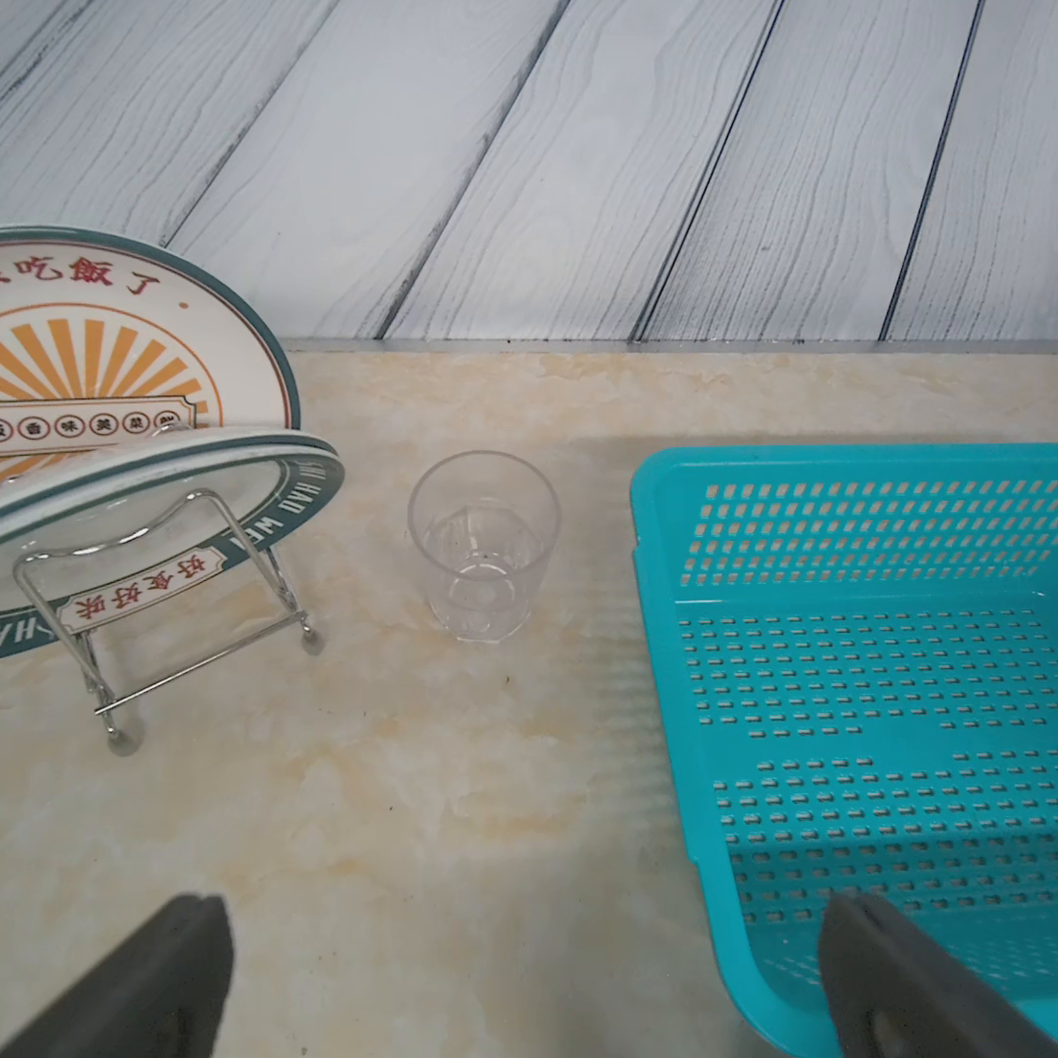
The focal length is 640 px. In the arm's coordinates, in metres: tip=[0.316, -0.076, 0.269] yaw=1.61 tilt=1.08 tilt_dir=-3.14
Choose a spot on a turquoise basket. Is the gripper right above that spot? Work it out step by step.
Turquoise basket: at (1022, 702)
Going straight down, the gripper lands at: (464, 989)
Error right in the image ~ 0.339 m
Error up in the image ~ 0.140 m
Image right, in the arm's axes = (cos(yaw), sin(yaw)) = (cos(1.61), sin(1.61)) = (-0.039, 0.999)
Image up, in the arm's axes = (-sin(yaw), cos(yaw)) = (-0.999, -0.039)
Move = error right * image right + error up * image up = 0.339 * (-0.039, 0.999) + 0.140 * (-0.999, -0.039) = (-0.153, 0.333) m
Target = tip + move = (0.316, -0.076) + (-0.153, 0.333) = (0.163, 0.257) m
Distance to move = sqrt((-0.153)**2 + 0.333**2) = 0.366 m
Lined up (within 0.02 m)? 0.366 >= 0.02, so no
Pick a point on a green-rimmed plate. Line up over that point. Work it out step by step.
Green-rimmed plate: at (2, 349)
Going straight down, the gripper lands at: (464, 989)
Error right in the image ~ -0.206 m
Error up in the image ~ 0.204 m
Image right, in the arm's axes = (cos(yaw), sin(yaw)) = (cos(1.61), sin(1.61)) = (-0.039, 0.999)
Image up, in the arm's axes = (-sin(yaw), cos(yaw)) = (-0.999, -0.039)
Move = error right * image right + error up * image up = -0.206 * (-0.039, 0.999) + 0.204 * (-0.999, -0.039) = (-0.196, -0.214) m
Target = tip + move = (0.316, -0.076) + (-0.196, -0.214) = (0.120, -0.290) m
Distance to move = sqrt((-0.196)**2 + (-0.214)**2) = 0.290 m
Lined up to begin with (within 0.02 m)? 0.290 >= 0.02, so no
